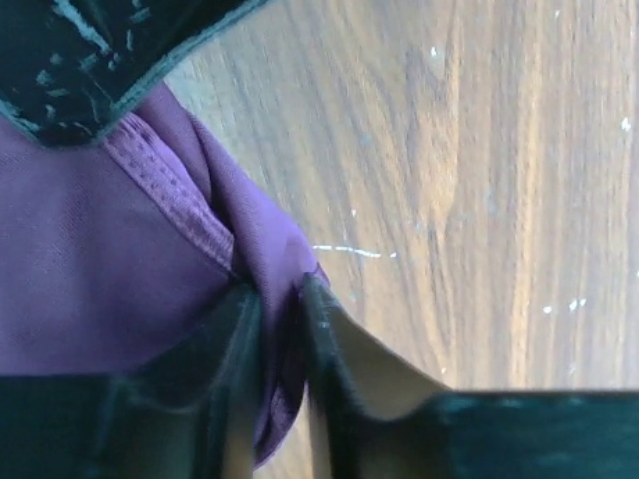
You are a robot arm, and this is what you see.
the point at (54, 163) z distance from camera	0.11 metres
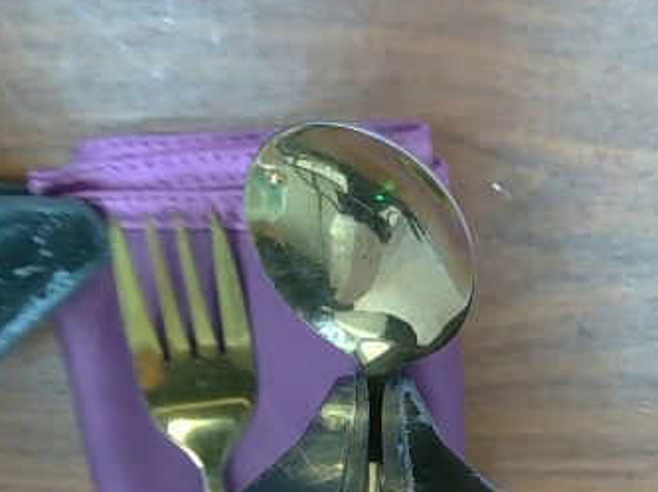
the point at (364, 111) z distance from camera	0.15 metres
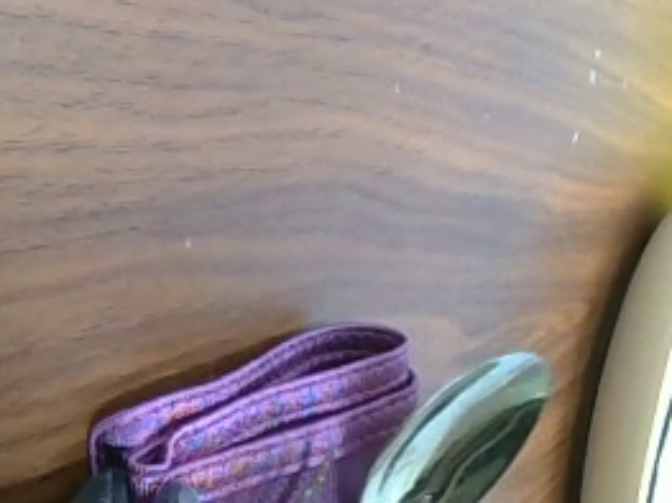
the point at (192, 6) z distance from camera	0.15 metres
